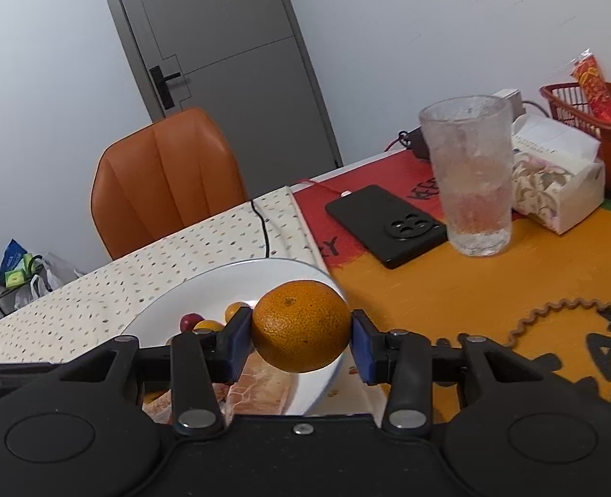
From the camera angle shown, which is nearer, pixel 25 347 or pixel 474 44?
pixel 25 347

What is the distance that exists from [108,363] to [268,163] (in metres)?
1.953

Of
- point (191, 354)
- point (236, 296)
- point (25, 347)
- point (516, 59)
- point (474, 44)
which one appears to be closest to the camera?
point (191, 354)

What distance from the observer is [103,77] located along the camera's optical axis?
4.952ft

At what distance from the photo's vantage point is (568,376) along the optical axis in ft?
0.555

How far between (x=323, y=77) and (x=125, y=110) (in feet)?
3.488

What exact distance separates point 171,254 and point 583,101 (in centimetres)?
66.4

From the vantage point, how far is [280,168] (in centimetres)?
199.4

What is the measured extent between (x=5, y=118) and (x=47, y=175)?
45.3cm

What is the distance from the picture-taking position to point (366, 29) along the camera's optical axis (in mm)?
1036

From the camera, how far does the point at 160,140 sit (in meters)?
0.985

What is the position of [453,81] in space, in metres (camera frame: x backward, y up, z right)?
(-0.764, 0.409, 0.370)

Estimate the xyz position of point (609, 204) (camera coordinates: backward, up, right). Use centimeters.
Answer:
(-27.4, 4.1, 32.1)

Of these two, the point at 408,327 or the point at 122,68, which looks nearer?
the point at 408,327

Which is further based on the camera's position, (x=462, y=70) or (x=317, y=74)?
(x=317, y=74)

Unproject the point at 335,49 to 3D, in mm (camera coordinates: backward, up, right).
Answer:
(-1368, 855, 132)

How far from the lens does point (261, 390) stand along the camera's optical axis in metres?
0.223

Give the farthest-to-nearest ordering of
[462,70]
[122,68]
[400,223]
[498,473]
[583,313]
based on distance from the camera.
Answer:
[122,68] → [462,70] → [400,223] → [583,313] → [498,473]

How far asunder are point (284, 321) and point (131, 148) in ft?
3.471

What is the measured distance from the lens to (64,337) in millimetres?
395

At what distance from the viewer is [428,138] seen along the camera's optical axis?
0.266 meters

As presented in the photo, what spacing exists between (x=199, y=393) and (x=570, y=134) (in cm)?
36.8

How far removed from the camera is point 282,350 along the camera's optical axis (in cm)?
12.2
